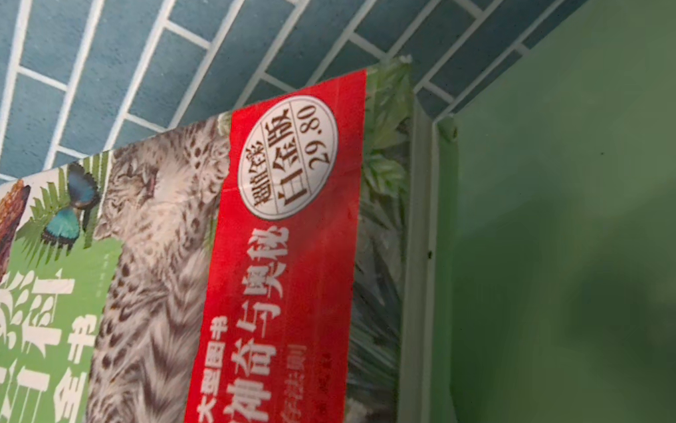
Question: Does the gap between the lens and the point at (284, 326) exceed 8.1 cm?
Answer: yes

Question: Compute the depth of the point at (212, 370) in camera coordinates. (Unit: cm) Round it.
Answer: about 12 cm

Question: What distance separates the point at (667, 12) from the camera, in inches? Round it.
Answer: about 5 in

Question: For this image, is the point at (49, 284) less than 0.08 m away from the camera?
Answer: no

